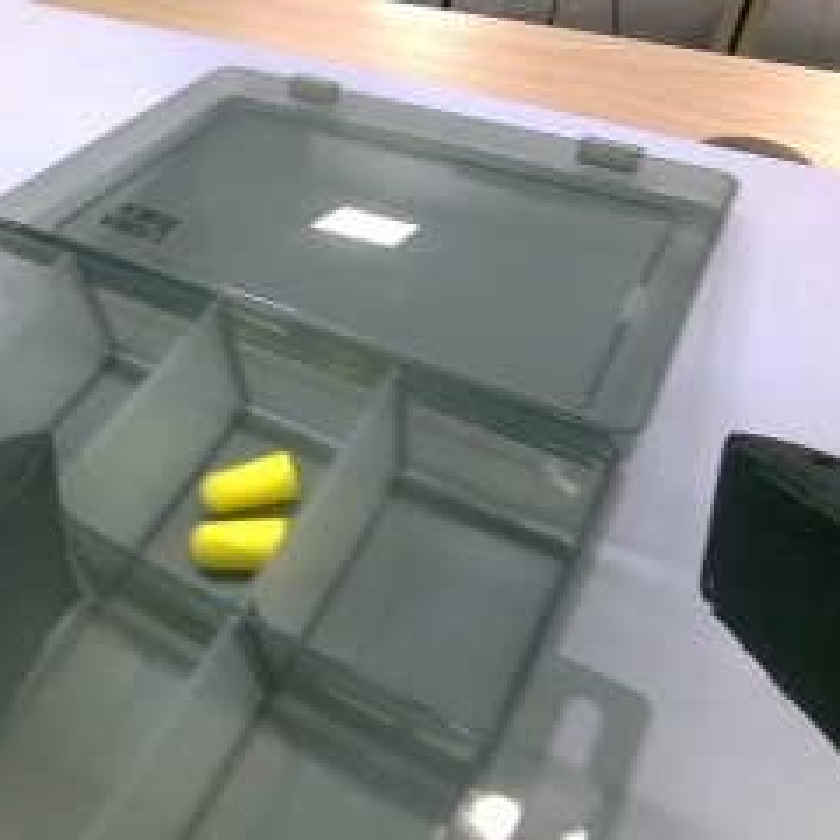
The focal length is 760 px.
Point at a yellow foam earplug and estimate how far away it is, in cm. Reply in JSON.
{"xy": [257, 481], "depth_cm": 18.6}
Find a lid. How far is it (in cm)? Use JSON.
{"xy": [488, 246], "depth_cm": 24.6}
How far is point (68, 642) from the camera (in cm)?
17.8
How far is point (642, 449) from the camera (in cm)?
19.8
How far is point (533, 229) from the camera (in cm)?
24.9
